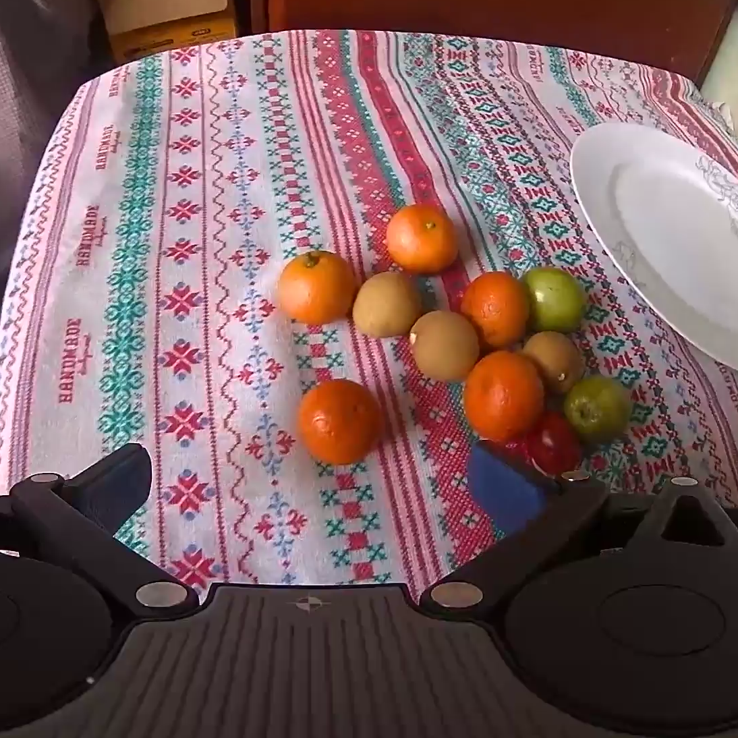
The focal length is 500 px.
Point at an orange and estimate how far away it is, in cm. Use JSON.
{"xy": [341, 422], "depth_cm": 16.6}
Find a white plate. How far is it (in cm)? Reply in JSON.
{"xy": [678, 224], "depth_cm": 25.2}
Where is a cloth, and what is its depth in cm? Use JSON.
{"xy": [191, 170], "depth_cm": 26.8}
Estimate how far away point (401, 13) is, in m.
0.314
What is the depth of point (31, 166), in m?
0.413
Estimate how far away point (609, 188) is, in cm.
26.2
